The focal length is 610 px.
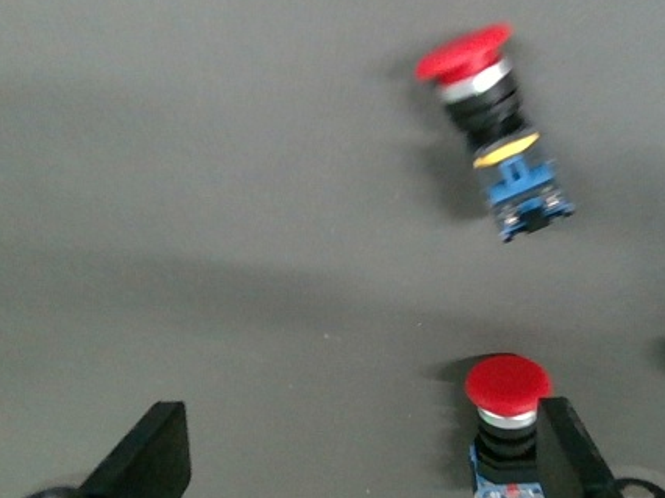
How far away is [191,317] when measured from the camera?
0.989ft

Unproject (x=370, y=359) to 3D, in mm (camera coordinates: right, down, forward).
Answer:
(19, 54, 298)

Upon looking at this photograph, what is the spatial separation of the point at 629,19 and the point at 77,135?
0.237 meters

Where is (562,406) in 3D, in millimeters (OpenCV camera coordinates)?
(54, 37, 139)

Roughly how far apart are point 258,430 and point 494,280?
0.475 feet

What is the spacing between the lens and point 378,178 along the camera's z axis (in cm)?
26.3

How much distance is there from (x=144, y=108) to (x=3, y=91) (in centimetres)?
6.0

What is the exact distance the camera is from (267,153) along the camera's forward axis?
26.5 centimetres

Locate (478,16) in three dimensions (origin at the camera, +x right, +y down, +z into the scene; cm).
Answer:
(5.8, -9.3, 23.1)

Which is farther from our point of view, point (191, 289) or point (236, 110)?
point (191, 289)

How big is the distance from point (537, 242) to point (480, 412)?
8.2 cm

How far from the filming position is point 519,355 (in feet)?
0.943

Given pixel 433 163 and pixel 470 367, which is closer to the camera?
pixel 433 163

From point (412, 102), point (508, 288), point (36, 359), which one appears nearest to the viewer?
point (412, 102)

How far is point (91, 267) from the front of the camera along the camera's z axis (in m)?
0.297

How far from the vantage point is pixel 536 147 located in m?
0.218

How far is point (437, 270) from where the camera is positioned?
0.276 m

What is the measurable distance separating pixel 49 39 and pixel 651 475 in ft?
1.157

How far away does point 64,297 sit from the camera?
1.002 ft

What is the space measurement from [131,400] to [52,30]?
180mm

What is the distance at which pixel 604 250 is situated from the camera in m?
0.261

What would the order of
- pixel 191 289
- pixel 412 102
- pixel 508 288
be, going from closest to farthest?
pixel 412 102 → pixel 508 288 → pixel 191 289
